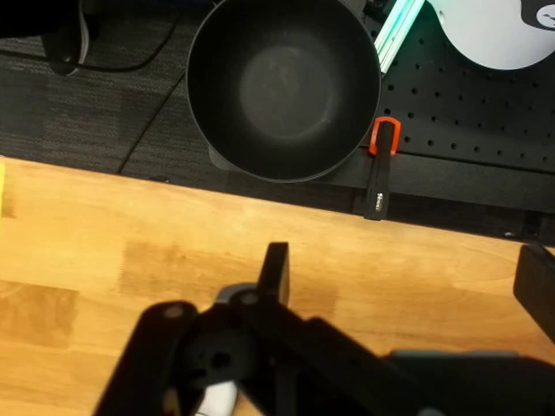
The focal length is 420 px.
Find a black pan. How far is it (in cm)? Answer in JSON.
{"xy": [284, 68], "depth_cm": 48.9}
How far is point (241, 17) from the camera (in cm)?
44.2
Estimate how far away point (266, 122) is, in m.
0.49
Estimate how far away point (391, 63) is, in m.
0.50
